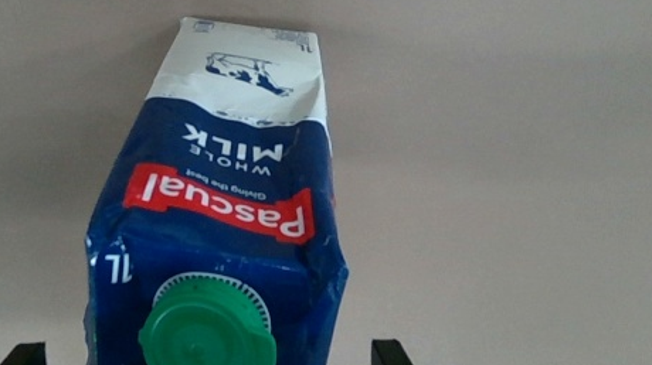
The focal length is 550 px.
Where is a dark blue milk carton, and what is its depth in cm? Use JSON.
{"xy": [218, 269], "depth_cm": 14.2}
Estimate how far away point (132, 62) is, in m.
0.312
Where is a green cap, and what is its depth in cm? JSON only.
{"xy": [209, 347], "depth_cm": 13.6}
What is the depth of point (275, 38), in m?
0.279
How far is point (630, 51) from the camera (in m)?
0.303
